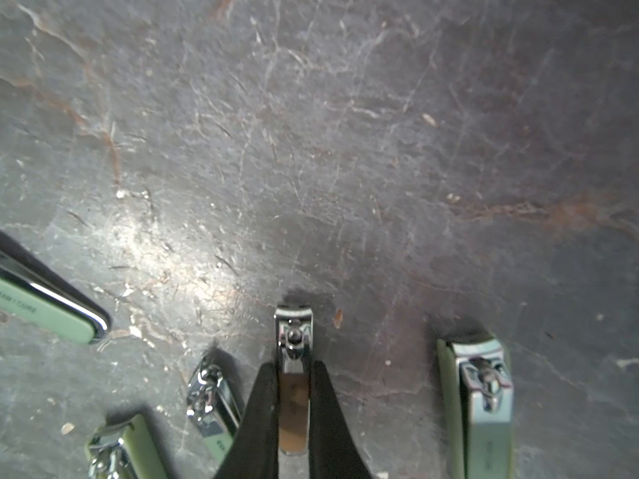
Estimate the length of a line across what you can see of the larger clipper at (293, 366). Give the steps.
Real span ≈ 5.1 cm
Endpoints: (293, 307), (293, 454)
Span in pixels = 454 - 307 = 147 px
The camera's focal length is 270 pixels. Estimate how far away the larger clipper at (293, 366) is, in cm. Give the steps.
Depth = focal length × real span / span in pixels = 270 × 5.1 / 147 = 9.4 cm
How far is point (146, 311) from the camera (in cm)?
10.1
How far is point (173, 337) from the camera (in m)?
0.102
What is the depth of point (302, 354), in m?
0.092
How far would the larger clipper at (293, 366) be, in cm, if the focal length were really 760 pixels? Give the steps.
Depth = focal length × real span / span in pixels = 760 × 5.1 / 147 = 26.4 cm
